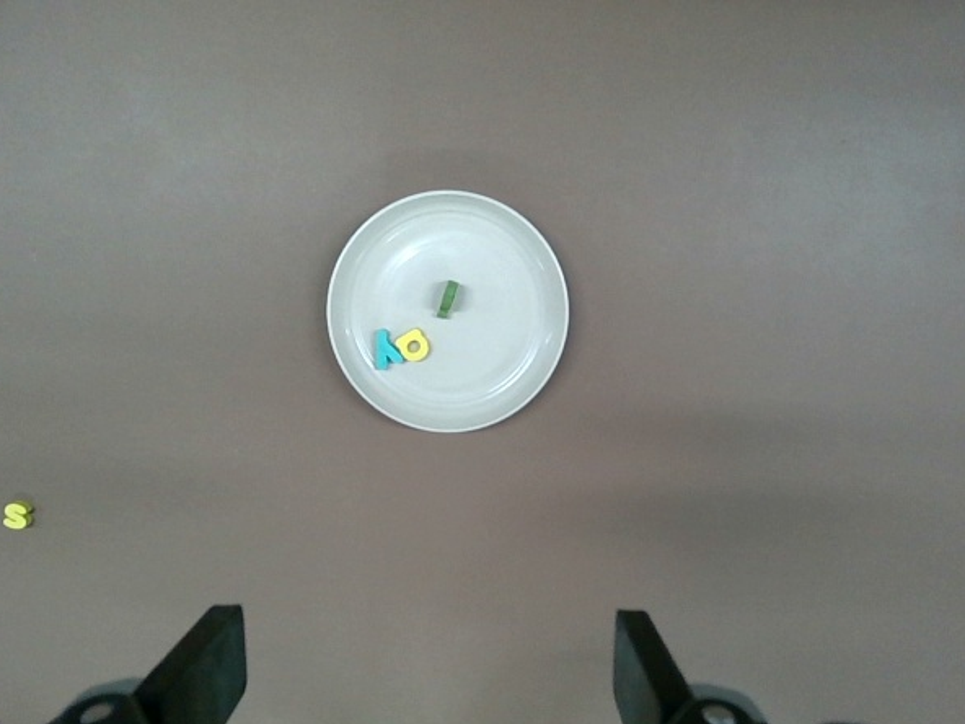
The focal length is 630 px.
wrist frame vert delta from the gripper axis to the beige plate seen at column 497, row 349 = up 2in
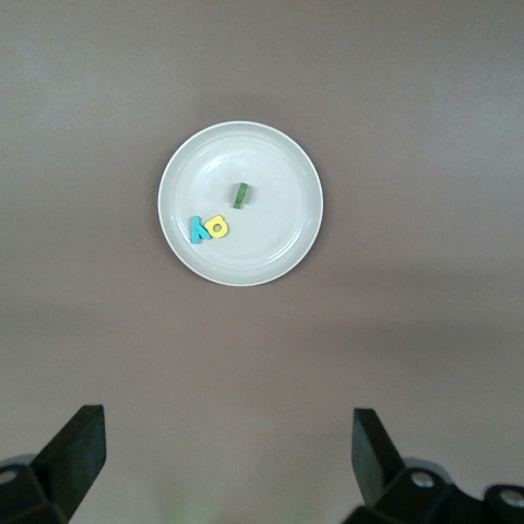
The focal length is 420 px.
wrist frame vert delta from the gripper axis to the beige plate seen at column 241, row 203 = up 4in
